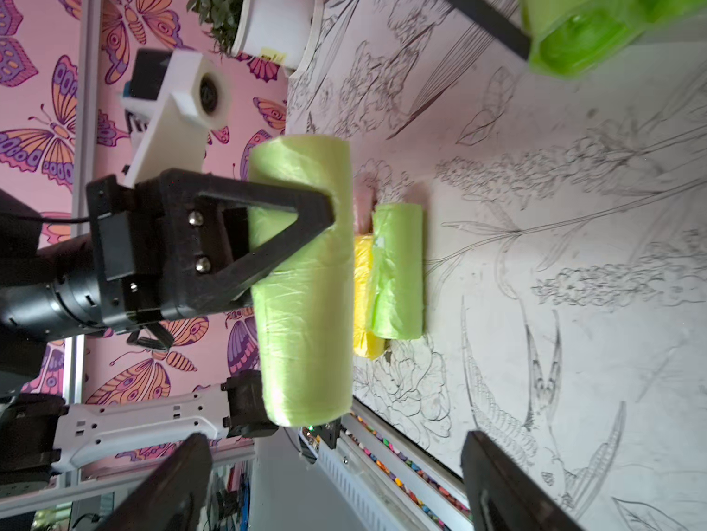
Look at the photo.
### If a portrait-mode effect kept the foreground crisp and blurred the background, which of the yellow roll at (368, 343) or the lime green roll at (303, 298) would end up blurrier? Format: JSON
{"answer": "the yellow roll"}

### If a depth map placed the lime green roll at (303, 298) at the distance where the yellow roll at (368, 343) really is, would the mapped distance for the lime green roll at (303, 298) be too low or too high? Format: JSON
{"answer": "too high"}

